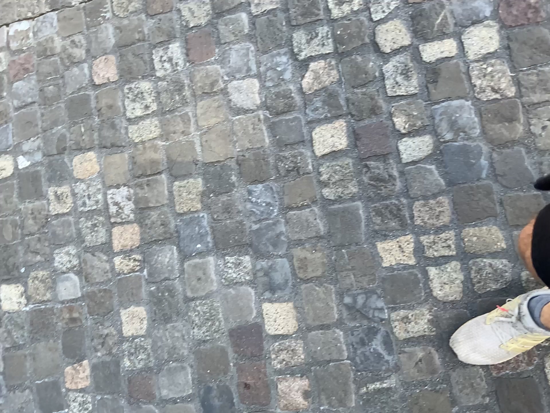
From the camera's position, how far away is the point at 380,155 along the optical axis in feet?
3.90

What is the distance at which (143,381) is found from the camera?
1268 mm

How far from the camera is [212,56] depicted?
135 cm

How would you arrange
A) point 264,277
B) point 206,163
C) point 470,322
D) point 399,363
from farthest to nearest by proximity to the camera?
point 206,163, point 264,277, point 399,363, point 470,322

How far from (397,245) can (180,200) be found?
611 mm

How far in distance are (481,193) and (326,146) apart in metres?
0.40

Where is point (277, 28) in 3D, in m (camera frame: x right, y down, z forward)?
(0.01, -0.51, 1.30)

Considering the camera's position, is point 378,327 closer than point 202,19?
Yes

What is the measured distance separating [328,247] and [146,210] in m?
0.55

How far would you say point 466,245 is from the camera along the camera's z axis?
1.11 metres

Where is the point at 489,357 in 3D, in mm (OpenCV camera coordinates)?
(488, 342, 1032)

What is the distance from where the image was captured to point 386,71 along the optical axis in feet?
3.97

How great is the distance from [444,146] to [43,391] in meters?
1.32

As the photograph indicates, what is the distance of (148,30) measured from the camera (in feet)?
4.65

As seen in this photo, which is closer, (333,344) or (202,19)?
(333,344)

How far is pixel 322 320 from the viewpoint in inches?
46.0

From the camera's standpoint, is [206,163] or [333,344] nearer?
[333,344]

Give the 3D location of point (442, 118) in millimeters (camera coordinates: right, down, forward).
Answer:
(428, -221, 1159)

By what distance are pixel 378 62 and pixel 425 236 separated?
48 centimetres

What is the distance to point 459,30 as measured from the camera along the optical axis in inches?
46.3

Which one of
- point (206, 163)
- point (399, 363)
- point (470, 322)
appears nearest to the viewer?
point (470, 322)

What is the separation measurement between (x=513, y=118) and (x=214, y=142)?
0.78m

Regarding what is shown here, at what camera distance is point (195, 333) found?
125 centimetres
